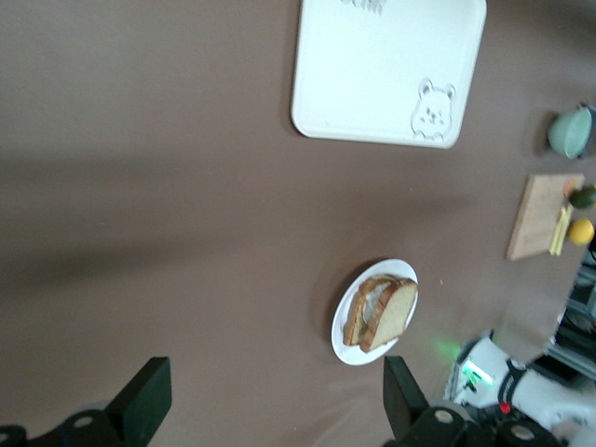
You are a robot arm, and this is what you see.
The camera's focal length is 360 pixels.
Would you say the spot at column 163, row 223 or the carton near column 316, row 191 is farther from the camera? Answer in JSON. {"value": null}
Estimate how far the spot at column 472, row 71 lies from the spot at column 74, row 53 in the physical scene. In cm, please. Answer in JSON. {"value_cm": 65.1}
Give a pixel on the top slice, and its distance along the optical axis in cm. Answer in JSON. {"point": [393, 315], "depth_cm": 66.3}
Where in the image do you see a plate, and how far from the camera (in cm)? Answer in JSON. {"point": [345, 349], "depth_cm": 68.1}
